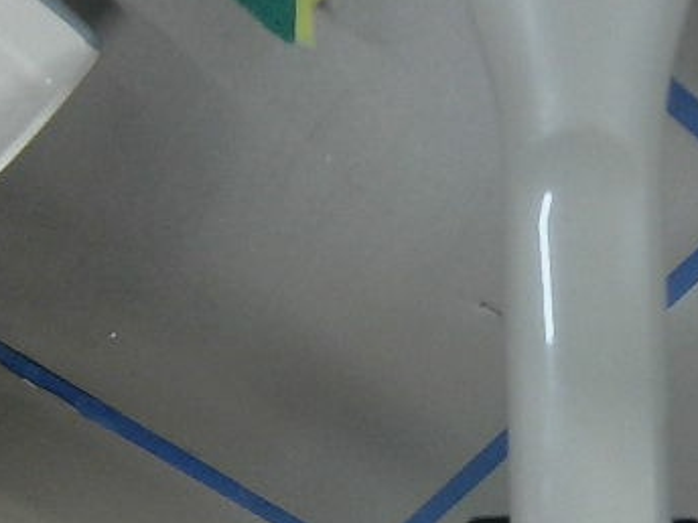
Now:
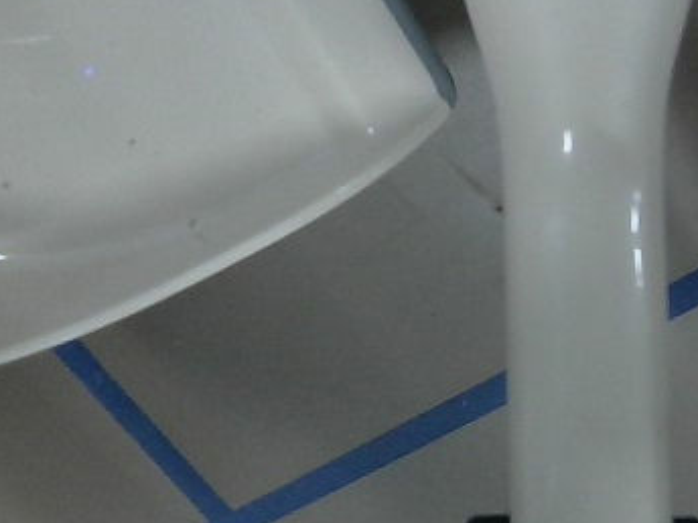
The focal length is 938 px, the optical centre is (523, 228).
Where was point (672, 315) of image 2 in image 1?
hidden
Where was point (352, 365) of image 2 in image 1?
[414, 439]
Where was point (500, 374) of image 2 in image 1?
hidden
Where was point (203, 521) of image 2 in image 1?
out of view
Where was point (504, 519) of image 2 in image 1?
on the gripper
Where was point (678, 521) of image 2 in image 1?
on the gripper
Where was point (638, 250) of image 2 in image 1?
moved
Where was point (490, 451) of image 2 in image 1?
hidden
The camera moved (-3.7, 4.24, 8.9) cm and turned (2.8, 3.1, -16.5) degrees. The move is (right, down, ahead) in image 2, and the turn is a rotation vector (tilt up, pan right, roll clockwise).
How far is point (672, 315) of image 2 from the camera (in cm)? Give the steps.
Match in image 1: hidden, so can't triangulate
Estimated depth ~ 25.7 cm
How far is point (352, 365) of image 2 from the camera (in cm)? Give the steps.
Match in image 1: (414, 439)
Lens distortion: small
With the camera's turn undone = (414, 439) rotated by (-2.8, -3.1, 16.5) degrees = (298, 441)
Disparity in y = 441 - 365 = 76 px
Pixels from centre = 441 - 228 = 213 px
Depth = (focal length * move down - pixels from centre * move ahead) / disparity = (938 * 4.24 - 213 * 8.9) / 76 = (3977.12 - 1895.7) / 76 = 2081.42 / 76 = 27.4 cm
